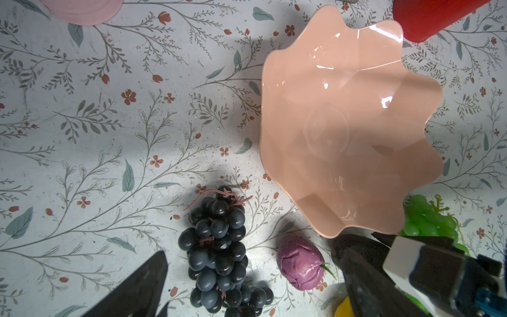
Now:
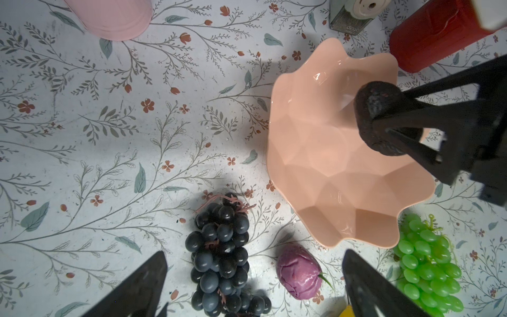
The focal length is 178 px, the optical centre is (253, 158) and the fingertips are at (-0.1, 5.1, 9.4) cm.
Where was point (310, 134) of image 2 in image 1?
[308, 116]
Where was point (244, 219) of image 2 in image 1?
[239, 213]
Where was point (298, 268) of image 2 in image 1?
[299, 260]
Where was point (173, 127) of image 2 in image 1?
[159, 119]
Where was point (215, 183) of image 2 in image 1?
[208, 176]
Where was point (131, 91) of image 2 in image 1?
[109, 81]
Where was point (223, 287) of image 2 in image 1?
[221, 283]
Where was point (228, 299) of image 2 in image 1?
[228, 294]
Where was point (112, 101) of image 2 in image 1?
[89, 94]
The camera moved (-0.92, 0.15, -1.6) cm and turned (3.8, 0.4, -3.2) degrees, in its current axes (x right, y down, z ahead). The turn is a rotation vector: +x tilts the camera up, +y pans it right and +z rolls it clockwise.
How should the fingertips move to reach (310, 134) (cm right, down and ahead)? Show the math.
Same point in image 1: (308, 116)
Lens distortion: small
Corrected for the turn = (308, 116) rotated by (-3.8, -0.4, 3.2) degrees = (308, 131)
Shift in y = 131 - 134 = -3 px, too small to triangulate
Depth by eye: about 27.6 cm
Right of the camera: about 8.9 cm
Down from the camera: about -3.5 cm
From the fingertips = (right, down, depth) - fingertips = (8.9, -3.5, 27.6) - (-0.1, 5.1, 9.4) = (9.0, -8.6, 18.2) cm
Between the fingers? no
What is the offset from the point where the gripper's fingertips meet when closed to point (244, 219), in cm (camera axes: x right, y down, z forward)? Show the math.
Same point in image 1: (239, 213)
Lens distortion: small
Corrected for the turn = (239, 213) rotated by (-3.8, -0.4, 3.2) degrees = (234, 225)
Shift in x = 234 - 244 = -10 px
Pixels from centre = 234 - 253 = -19 px
Depth = (focal length * move right - pixels from centre * move ahead) / shift = (178 * (-0.92) - (-19) * (-1.6)) / (-10) = (-163.76 - 30.4) / (-10) = -194.16 / (-10) = 19.4 cm
Right of the camera: about -1.0 cm
Down from the camera: about 6.2 cm
From the fingertips = (right, down, depth) - fingertips = (-1.0, 6.2, 19.4) - (-0.1, 5.1, 9.4) = (-0.9, 1.1, 10.0) cm
Between the fingers? no
